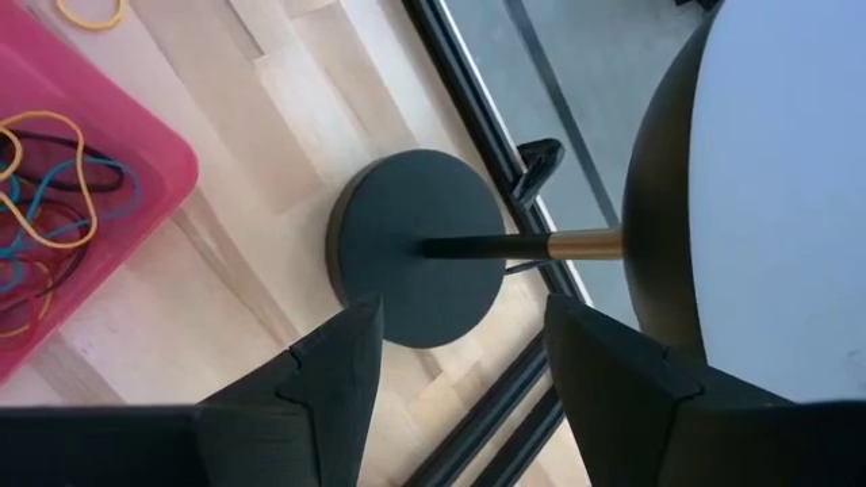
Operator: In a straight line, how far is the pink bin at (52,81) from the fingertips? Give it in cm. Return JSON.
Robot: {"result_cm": 27.5}
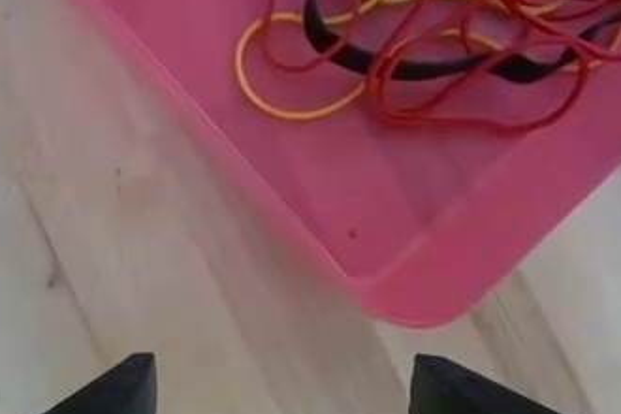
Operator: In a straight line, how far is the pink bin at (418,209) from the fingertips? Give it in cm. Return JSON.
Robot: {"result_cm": 13.2}
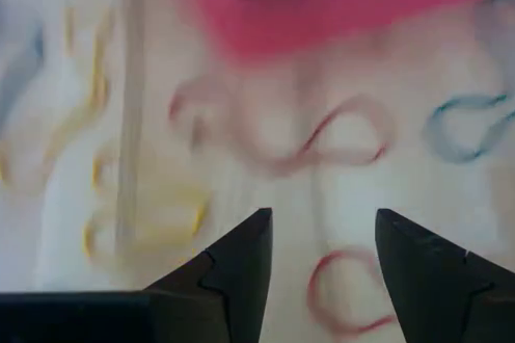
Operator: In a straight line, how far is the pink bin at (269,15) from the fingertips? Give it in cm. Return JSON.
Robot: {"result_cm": 16.1}
